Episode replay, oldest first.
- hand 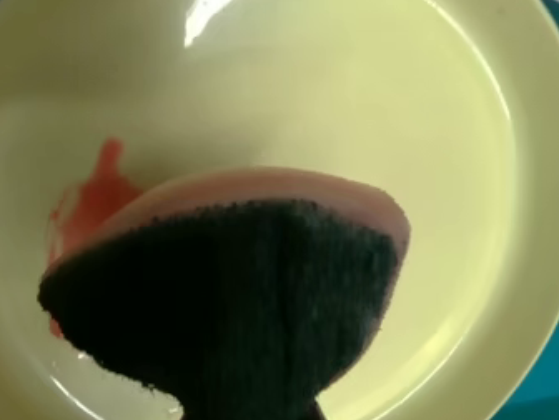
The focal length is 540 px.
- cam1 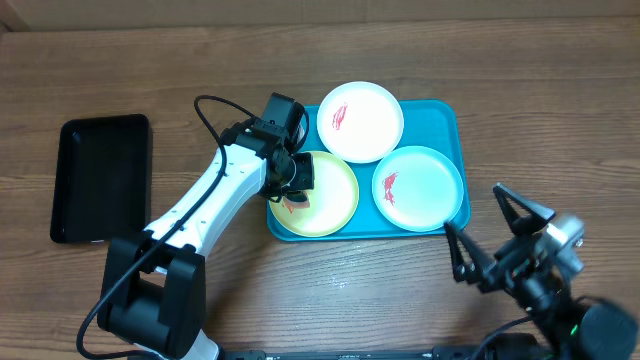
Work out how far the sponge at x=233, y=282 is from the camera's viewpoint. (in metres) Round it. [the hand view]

0.07

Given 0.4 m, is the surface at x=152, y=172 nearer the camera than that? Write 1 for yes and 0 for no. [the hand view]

1

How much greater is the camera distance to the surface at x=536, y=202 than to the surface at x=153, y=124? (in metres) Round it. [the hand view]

0.03

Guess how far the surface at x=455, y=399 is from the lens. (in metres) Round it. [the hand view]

0.20

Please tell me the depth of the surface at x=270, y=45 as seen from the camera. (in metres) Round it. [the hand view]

0.14

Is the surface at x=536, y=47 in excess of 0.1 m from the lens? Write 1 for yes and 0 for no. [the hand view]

1

